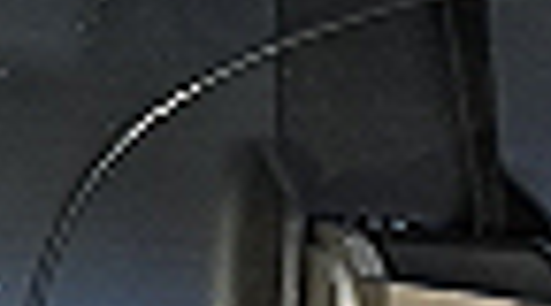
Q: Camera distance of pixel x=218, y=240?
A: Along the camera's viewing axis, pixel x=218, y=240 is 42.8 cm out.
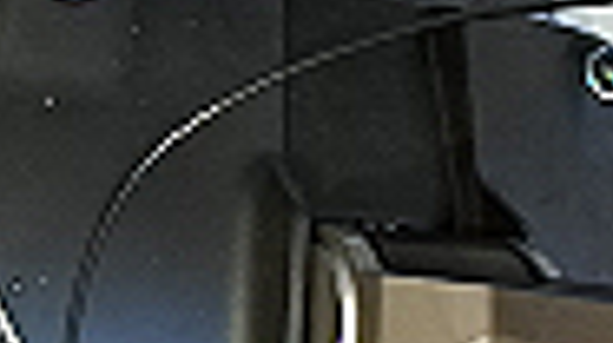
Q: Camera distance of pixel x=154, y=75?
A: Along the camera's viewing axis, pixel x=154, y=75 is 42.8 cm out.
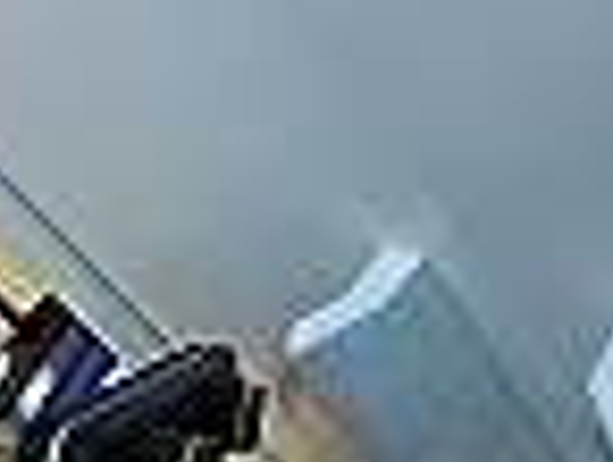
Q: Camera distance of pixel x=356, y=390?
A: Along the camera's viewing axis, pixel x=356, y=390 is 15.2 cm out.
